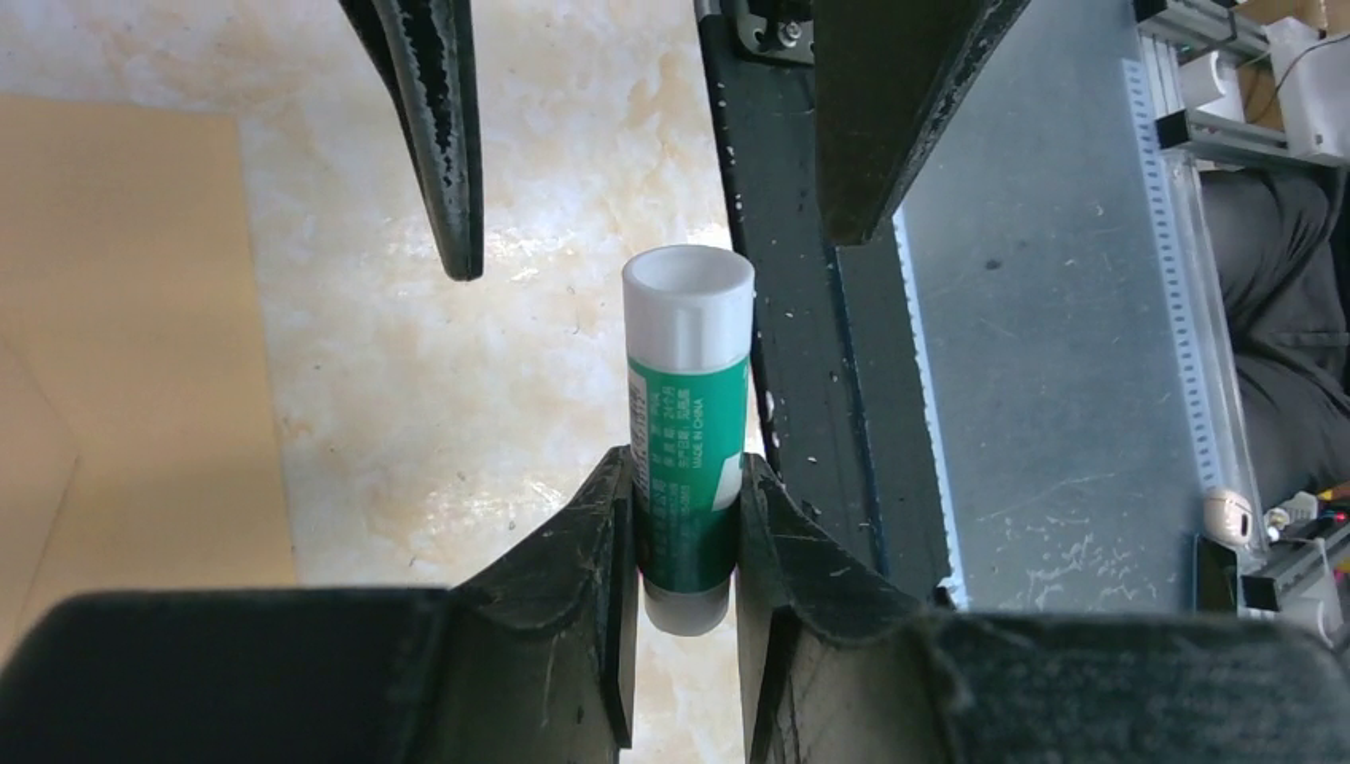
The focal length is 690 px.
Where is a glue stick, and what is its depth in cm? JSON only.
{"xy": [686, 282], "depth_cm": 9.7}
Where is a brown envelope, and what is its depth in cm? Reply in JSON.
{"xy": [128, 293], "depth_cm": 21.6}
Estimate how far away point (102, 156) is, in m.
0.218
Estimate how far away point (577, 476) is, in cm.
29.2
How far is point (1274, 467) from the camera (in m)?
0.740
